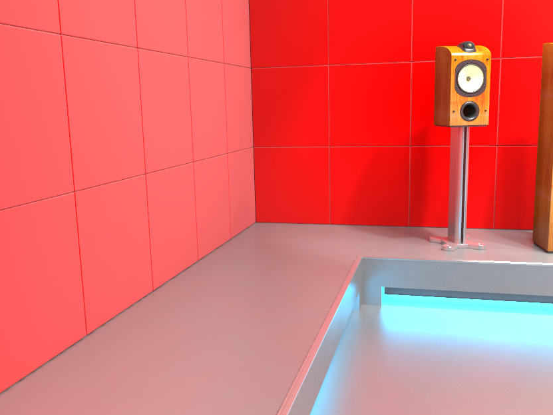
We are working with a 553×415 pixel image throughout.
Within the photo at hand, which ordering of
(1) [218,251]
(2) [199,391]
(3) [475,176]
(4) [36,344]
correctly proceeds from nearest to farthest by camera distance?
1. (2) [199,391]
2. (4) [36,344]
3. (1) [218,251]
4. (3) [475,176]

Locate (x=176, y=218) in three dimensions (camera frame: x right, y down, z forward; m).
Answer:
(-0.46, 0.05, 2.72)

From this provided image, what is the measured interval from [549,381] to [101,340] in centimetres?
161

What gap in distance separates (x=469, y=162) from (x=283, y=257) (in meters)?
1.33

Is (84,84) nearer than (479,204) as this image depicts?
Yes

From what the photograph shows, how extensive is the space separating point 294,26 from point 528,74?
4.60ft

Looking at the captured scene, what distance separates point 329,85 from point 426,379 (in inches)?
80.3

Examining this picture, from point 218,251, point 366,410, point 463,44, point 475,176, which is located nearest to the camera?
point 366,410

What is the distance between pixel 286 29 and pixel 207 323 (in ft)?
7.17

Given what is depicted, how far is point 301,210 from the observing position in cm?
384

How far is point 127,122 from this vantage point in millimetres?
2274

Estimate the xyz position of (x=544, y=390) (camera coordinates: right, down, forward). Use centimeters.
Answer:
(95, 65, 208)

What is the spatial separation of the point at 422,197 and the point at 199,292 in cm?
172

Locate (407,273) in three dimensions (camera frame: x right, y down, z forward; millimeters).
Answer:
(653, 328, 2930)

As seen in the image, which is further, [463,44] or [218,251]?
[218,251]

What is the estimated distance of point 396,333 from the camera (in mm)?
2631

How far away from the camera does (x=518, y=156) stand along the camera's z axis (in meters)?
3.44

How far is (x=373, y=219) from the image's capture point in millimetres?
3726

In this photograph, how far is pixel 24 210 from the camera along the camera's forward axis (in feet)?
5.63

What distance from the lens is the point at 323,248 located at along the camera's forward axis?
3173 mm

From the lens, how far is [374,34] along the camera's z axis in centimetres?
353

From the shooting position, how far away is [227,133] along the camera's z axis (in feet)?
11.1

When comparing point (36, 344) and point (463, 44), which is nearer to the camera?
point (36, 344)
